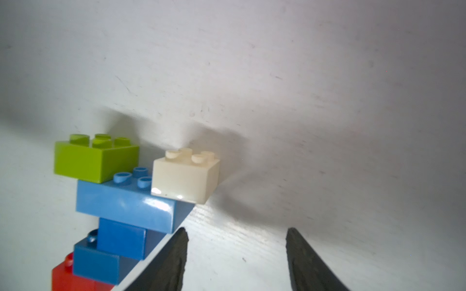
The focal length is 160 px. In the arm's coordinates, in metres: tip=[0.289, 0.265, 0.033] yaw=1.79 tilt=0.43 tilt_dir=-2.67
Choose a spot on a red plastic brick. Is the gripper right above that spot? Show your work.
Red plastic brick: pixel (65, 282)
Spot straight below the gripper: (237, 215)
Offset right in the picture: about -0.112 m
Offset up in the picture: about -0.035 m
Picture right, in the arm's axes = (cos(yaw), sin(yaw)) = (cos(1.79), sin(1.79)) = (-0.217, 0.976)
Picture up, in the arm's axes = (-sin(yaw), cos(yaw)) = (-0.976, -0.217)
Move = offset right * picture right + offset up * picture up = -0.112 * (-0.217, 0.976) + (-0.035) * (-0.976, -0.217) = (0.058, -0.102) m
Target = tip + move = (0.289, 0.265) + (0.058, -0.102) = (0.347, 0.163) m
Length of the move = sqrt(0.058^2 + (-0.102)^2) = 0.117 m
Lined up (within 0.02 m)? 0.117 >= 0.02, so no
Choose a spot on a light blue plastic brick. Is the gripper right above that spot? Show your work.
Light blue plastic brick: pixel (120, 200)
Spot straight below the gripper: (237, 215)
Offset right in the picture: about -0.067 m
Offset up in the picture: about 0.020 m
Picture right, in the arm's axes = (cos(yaw), sin(yaw)) = (cos(1.79), sin(1.79)) = (-0.217, 0.976)
Picture up, in the arm's axes = (-sin(yaw), cos(yaw)) = (-0.976, -0.217)
Move = offset right * picture right + offset up * picture up = -0.067 * (-0.217, 0.976) + 0.020 * (-0.976, -0.217) = (-0.005, -0.070) m
Target = tip + move = (0.289, 0.265) + (-0.005, -0.070) = (0.284, 0.195) m
Length of the move = sqrt((-0.005)^2 + (-0.070)^2) = 0.070 m
Lined up (within 0.02 m)? 0.070 >= 0.02, so no
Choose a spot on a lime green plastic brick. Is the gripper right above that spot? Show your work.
Lime green plastic brick: pixel (91, 164)
Spot straight below the gripper: (237, 215)
Offset right in the picture: about -0.085 m
Offset up in the picture: about 0.040 m
Picture right, in the arm's axes = (cos(yaw), sin(yaw)) = (cos(1.79), sin(1.79)) = (-0.217, 0.976)
Picture up, in the arm's axes = (-sin(yaw), cos(yaw)) = (-0.976, -0.217)
Move = offset right * picture right + offset up * picture up = -0.085 * (-0.217, 0.976) + 0.040 * (-0.976, -0.217) = (-0.021, -0.092) m
Target = tip + move = (0.289, 0.265) + (-0.021, -0.092) = (0.268, 0.173) m
Length of the move = sqrt((-0.021)^2 + (-0.092)^2) = 0.094 m
Lined up (within 0.02 m)? 0.094 >= 0.02, so no
